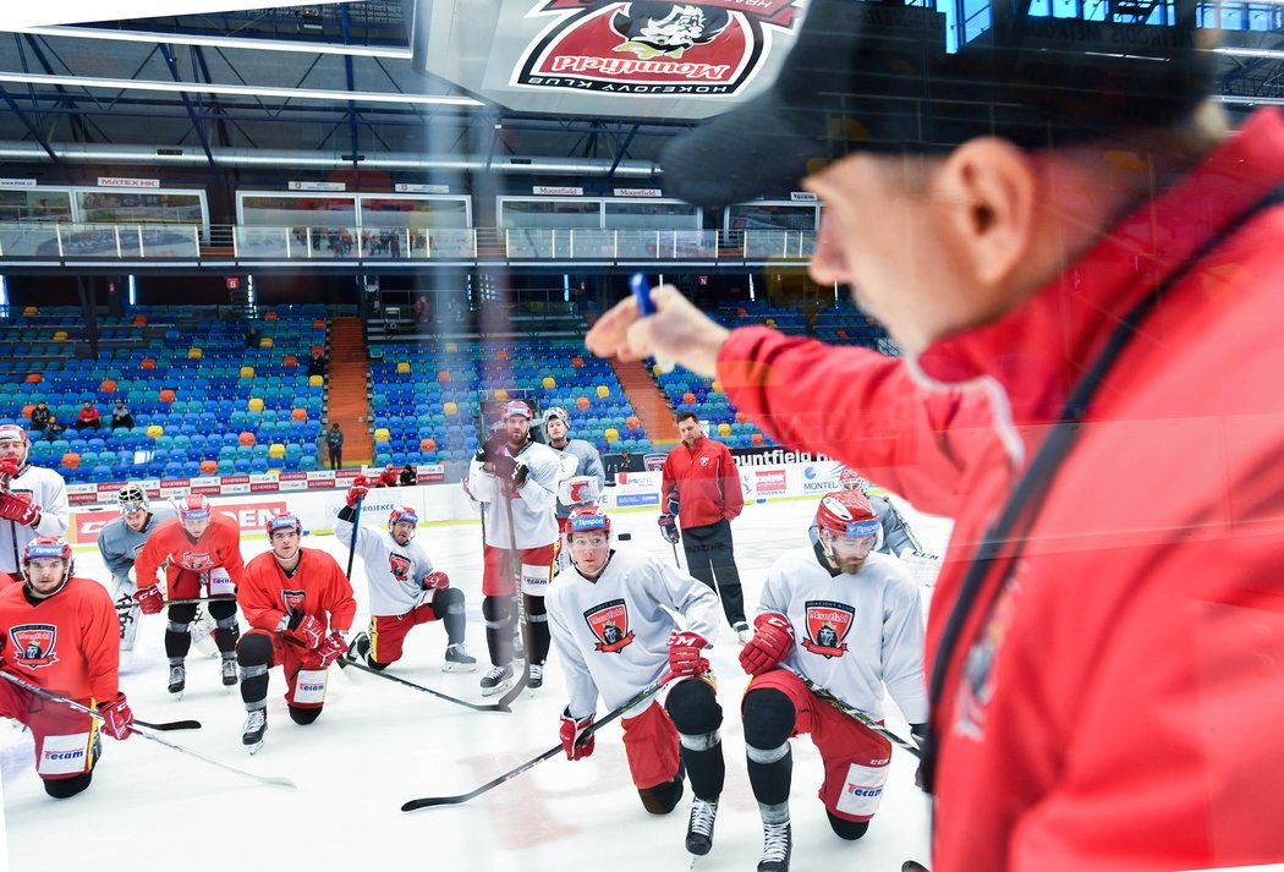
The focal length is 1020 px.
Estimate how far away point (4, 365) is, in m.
2.83
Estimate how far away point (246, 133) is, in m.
2.82
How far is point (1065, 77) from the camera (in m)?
2.09
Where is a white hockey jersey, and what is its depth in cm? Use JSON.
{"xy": [852, 630], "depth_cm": 407.7}
